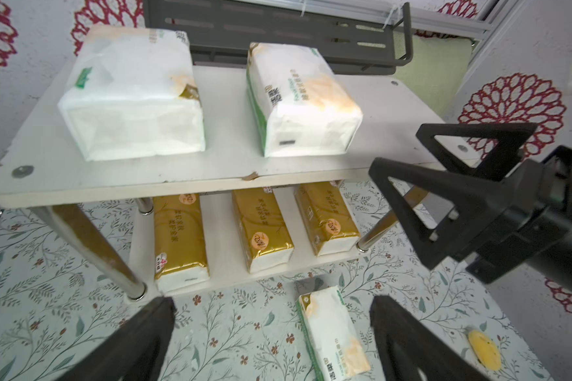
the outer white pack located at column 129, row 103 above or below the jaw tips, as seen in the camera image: above
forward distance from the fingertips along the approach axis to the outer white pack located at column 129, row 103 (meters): 0.101
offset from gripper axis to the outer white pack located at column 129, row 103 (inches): 4.1 to the left, 2.6 up
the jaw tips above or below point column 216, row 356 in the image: above
